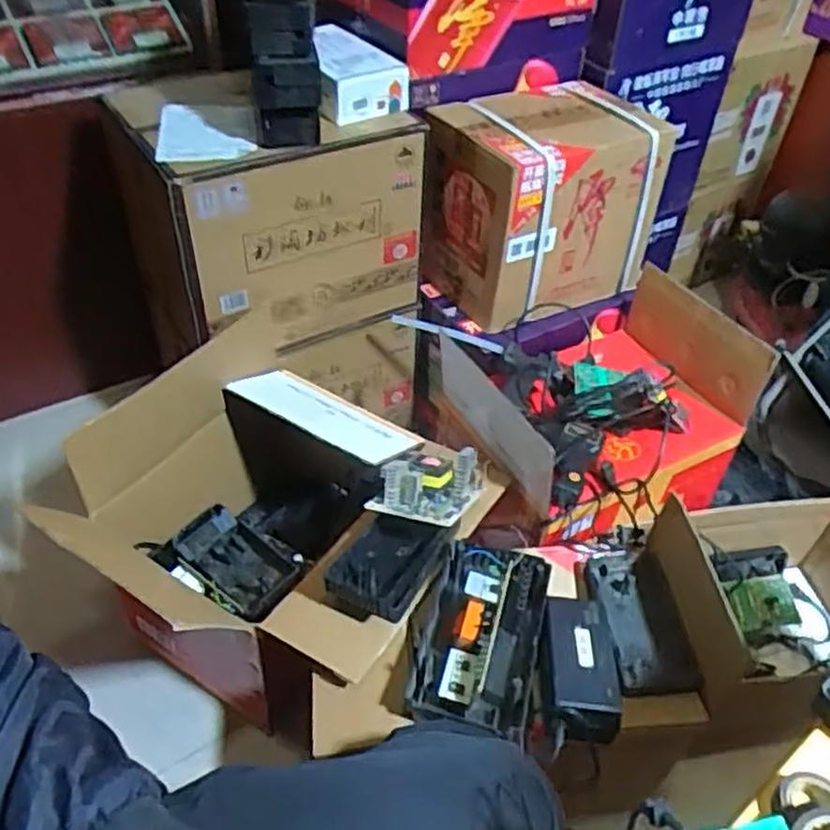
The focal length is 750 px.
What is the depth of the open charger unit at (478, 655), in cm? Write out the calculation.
Edges: (487, 547), (461, 721)
Real size ≈ 19.9 cm
Size in the image = sqrt((487 - 461)^2 + (721 - 547)^2) = 176 px
Depth = focal length * real size / size in the image = 750 * 19.9 / 176 = 84.8 cm
